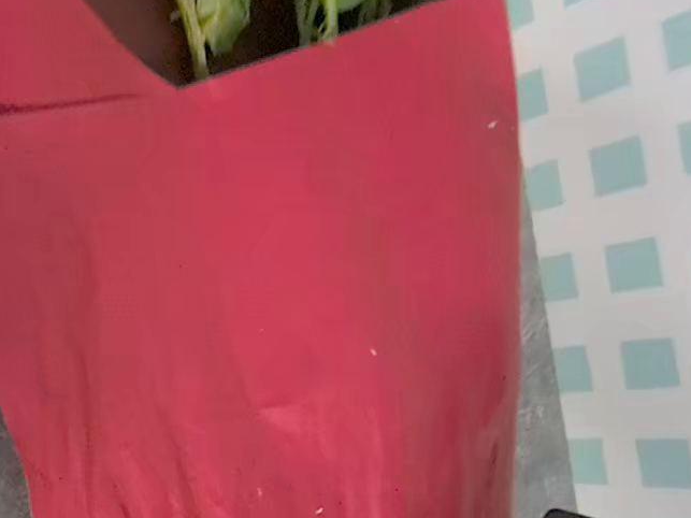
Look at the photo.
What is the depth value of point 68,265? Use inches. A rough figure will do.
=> 7 in.
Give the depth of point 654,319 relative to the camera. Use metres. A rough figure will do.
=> 0.53 m.
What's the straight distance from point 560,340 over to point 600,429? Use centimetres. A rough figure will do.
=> 6 cm.
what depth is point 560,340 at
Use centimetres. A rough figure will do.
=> 56 cm.
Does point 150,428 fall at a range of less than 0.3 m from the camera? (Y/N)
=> Y.
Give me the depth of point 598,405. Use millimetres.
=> 549 mm.
